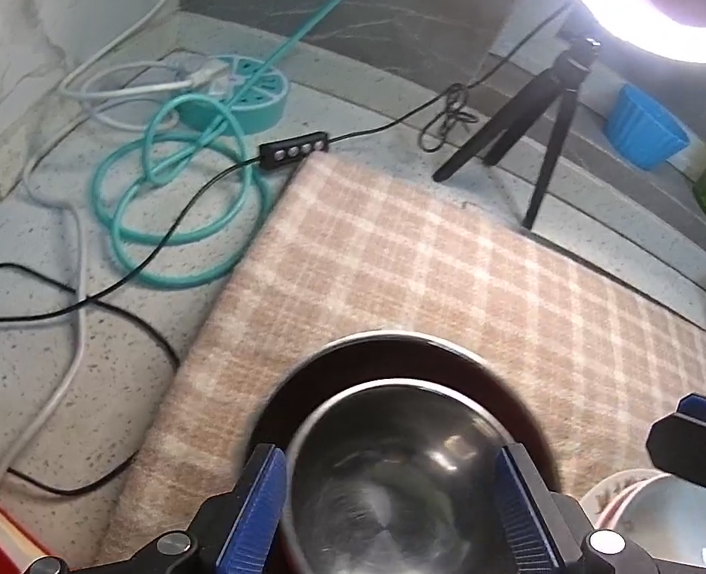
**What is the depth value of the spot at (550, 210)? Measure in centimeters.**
Approximately 50.2 cm.

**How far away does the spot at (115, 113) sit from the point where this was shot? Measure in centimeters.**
Approximately 39.4 cm.

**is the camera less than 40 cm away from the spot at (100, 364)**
Yes.

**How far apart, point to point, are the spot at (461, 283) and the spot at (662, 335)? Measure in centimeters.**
Approximately 24.0 cm.

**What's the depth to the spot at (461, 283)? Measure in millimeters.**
Approximately 337 mm.

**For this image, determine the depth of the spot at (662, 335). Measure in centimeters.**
Approximately 38.8 cm.

